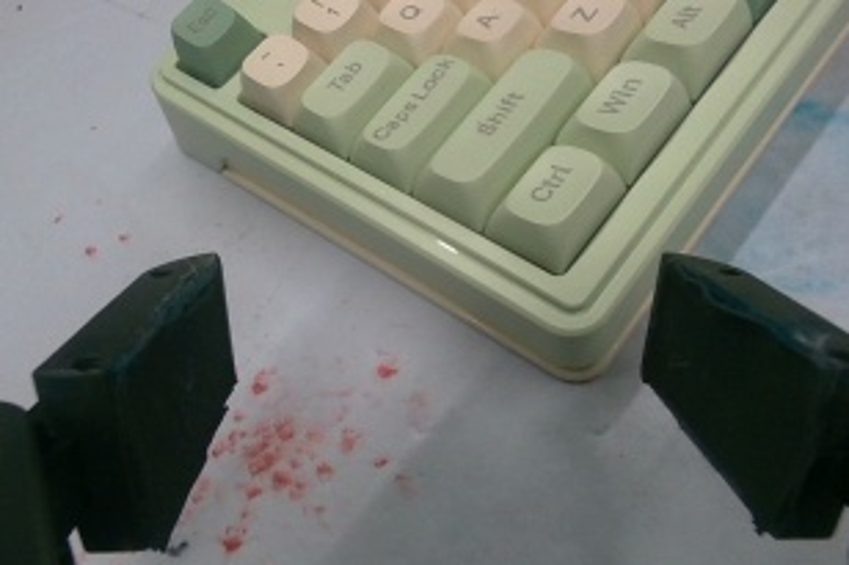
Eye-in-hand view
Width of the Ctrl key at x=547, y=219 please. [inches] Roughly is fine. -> 1 inch
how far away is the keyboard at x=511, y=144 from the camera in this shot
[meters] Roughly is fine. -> 0.12 meters
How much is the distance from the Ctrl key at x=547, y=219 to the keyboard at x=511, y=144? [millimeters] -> 19 millimeters
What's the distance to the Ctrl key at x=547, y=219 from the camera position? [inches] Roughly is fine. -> 4 inches
